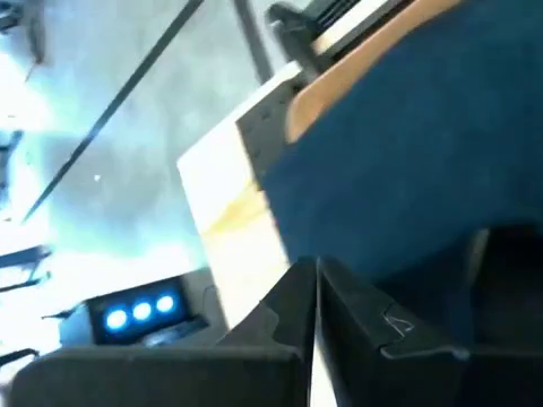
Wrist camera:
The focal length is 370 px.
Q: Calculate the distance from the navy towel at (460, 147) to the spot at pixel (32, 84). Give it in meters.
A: 3.79
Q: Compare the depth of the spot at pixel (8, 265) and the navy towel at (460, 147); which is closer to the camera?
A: navy towel at (460, 147)
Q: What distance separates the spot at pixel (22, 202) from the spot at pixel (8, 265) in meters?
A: 0.70
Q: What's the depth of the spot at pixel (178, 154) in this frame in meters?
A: 1.78
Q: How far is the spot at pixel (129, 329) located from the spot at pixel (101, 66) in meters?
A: 1.63
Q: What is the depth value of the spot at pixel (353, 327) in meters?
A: 0.07
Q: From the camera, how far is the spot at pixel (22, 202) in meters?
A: 3.57
